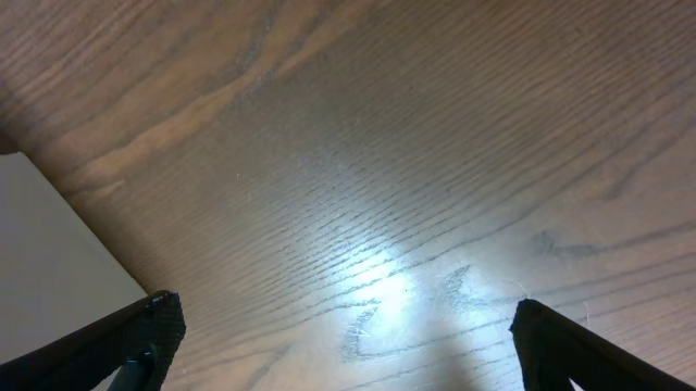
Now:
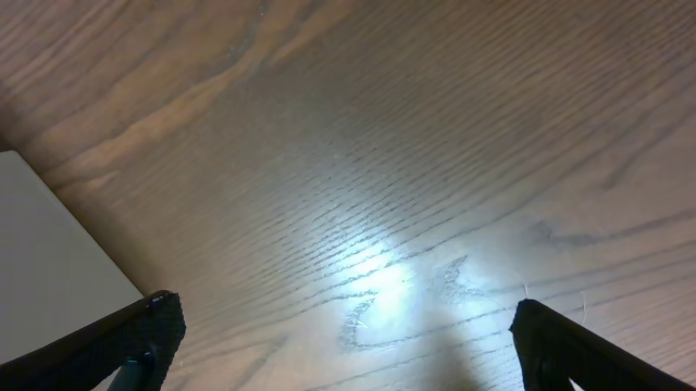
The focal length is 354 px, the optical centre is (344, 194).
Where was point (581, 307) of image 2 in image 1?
[584, 318]
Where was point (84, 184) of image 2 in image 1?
[92, 192]
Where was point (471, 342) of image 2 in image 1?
[474, 352]
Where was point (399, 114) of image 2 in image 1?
[402, 125]
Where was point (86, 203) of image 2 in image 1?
[93, 211]
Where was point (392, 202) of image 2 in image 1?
[395, 212]
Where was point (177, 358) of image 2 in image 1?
[180, 364]
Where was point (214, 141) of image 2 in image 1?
[220, 151]
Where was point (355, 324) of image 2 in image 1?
[358, 333]
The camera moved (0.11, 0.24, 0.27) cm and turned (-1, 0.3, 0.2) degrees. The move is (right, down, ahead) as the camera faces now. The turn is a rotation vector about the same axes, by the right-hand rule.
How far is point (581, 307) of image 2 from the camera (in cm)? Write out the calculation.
Same point in image 1: (584, 318)
Lens distortion: small
With the camera's turn undone = (584, 318) rotated by (1, -0.3, -0.2) degrees = (580, 310)
Shift in y = 310 - 307 = 3 px, too small to triangulate
Estimated depth: about 26.1 cm
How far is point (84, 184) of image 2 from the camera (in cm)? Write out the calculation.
Same point in image 1: (92, 192)
Lens distortion: small
With the camera's turn undone = (92, 192) rotated by (1, -0.3, -0.2) degrees = (89, 187)
Shift in x = 89 - 84 = 5 px, too small to triangulate
Estimated depth: about 26.2 cm
